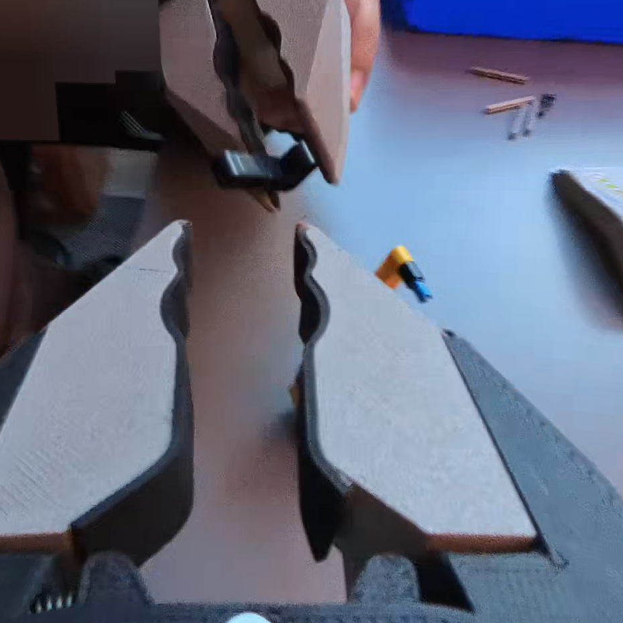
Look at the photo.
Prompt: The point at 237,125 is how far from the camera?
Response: 16.6 cm

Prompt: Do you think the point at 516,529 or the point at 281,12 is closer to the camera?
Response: The point at 516,529

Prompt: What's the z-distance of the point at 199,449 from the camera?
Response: 21.9 cm

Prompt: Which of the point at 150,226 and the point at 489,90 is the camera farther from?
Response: The point at 489,90

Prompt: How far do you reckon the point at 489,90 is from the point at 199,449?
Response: 33.3 cm

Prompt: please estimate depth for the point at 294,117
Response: 25.0 cm

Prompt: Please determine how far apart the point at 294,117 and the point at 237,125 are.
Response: 9.1 cm

